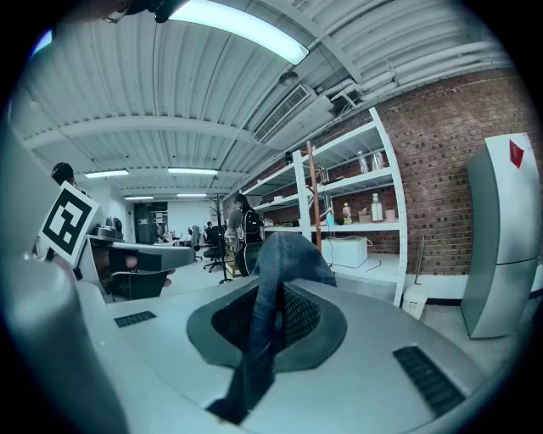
- In terms of distance from the camera, does the spot at [256, 169] exceed the spot at [293, 211]?
- yep
- camera to the spot at [265, 177] distance pls
(Unit: feet) No need to be exact.
- Depth: 11 ft.
- Camera-wise, the spot at [180, 189] or the spot at [280, 213], which is closer?
- It looks like the spot at [280, 213] is nearer.
- From the camera, how far is the spot at [191, 118]? (Unit: feet) No need to be exact.
- About 5 ft from the camera.
- Please report the distance between the lens and the spot at [373, 139]. (Unit: feet) No need to be exact.
- Somewhere near 3 ft.
- So how far is the spot at [280, 213] from the spot at [373, 139]? (Unit: feet) No need to be exact.
- The distance is about 7 ft.
